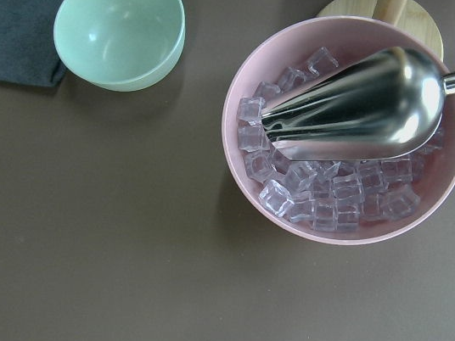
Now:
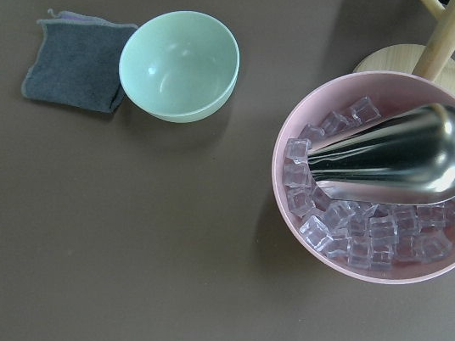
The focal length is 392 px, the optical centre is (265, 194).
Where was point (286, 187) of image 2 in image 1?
[243, 152]
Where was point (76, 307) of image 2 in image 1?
[35, 295]
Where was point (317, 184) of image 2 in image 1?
[275, 145]
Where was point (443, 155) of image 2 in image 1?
[404, 103]
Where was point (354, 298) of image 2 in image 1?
[324, 262]
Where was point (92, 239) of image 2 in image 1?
[46, 223]
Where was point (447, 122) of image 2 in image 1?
[407, 66]
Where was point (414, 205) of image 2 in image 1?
[378, 160]
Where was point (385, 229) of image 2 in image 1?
[350, 188]
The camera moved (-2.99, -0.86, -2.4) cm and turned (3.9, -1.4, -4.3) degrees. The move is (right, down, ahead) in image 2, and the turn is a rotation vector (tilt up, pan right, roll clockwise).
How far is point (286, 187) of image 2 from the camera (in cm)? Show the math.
In image 1: (243, 152)
Lens distortion: small
Without the rotation = (243, 152) rotated by (-3.9, 1.4, 4.3) degrees = (255, 178)
Parallax in x = 255 - 286 = -31 px
Pixels from centre = 255 - 265 = -10 px
Depth = (focal length * move right - pixels from centre * move ahead) / parallax = (392 * (-2.99) - (-10) * (-2.4)) / (-31) = (-1172.08 - 24) / (-31) = -1196.08 / (-31) = 38.6 cm
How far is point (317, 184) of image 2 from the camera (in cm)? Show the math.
In image 1: (275, 145)
Lens distortion: small
Without the rotation = (275, 145) rotated by (-3.9, 1.4, 4.3) degrees = (287, 173)
Parallax in x = 287 - 317 = -30 px
Pixels from centre = 287 - 265 = 22 px
Depth = (focal length * move right - pixels from centre * move ahead) / parallax = (392 * (-2.99) - 22 * (-2.4)) / (-30) = (-1172.08 - (-52.8)) / (-30) = -1119.28 / (-30) = 37.3 cm
